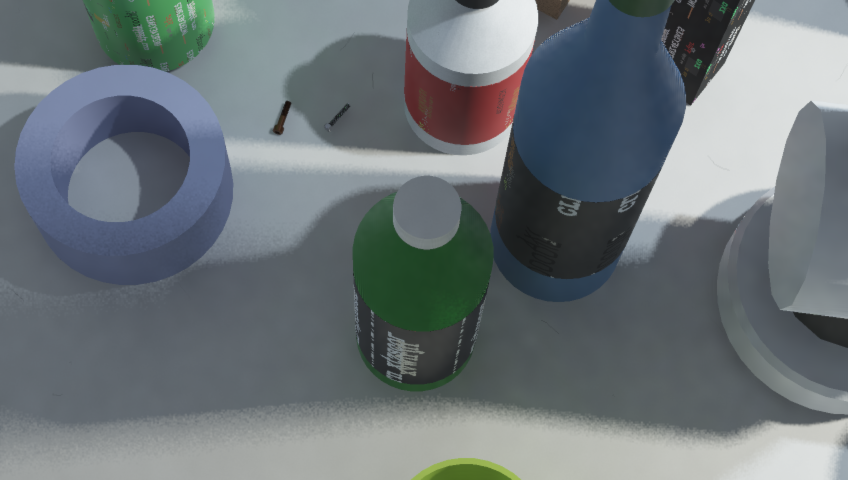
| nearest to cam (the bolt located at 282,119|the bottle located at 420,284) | bottle |
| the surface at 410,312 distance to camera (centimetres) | 67.2 |
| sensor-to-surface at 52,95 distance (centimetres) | 80.1 |
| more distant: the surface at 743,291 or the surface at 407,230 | surface at 743,291 |
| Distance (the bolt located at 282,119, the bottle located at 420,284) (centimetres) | 22.4 |
